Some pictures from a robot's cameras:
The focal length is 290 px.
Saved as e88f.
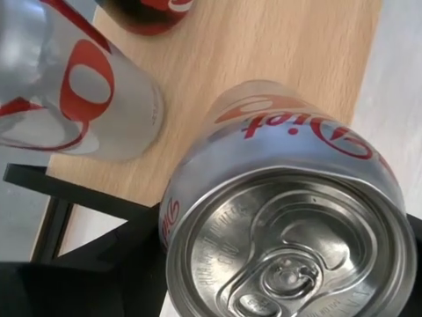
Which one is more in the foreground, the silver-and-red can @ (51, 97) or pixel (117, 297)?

Pixel (117, 297).

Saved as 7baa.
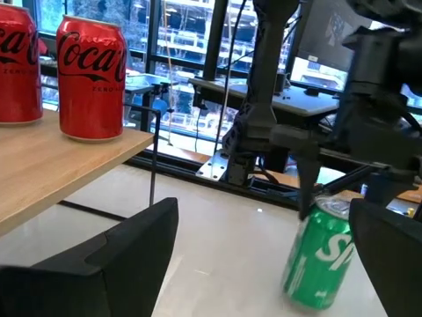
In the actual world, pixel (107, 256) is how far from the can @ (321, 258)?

0.291 m.

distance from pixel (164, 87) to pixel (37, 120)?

2.036 m.

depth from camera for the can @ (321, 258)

0.301 m.

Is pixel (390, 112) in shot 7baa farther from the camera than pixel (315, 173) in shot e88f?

Yes.

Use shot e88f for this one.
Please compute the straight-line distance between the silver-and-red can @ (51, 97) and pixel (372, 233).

0.108 m.

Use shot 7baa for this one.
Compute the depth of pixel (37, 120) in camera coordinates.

0.345 m.

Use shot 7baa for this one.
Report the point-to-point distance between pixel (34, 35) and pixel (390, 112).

0.373 m.

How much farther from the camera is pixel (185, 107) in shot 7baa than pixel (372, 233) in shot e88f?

2.708 m.

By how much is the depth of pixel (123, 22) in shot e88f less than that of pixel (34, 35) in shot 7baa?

0.130 m.

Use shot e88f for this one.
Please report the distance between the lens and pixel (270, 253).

0.072 m.

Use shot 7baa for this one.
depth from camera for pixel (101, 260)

0.063 m.

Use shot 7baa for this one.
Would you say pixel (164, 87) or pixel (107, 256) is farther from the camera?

Pixel (164, 87).

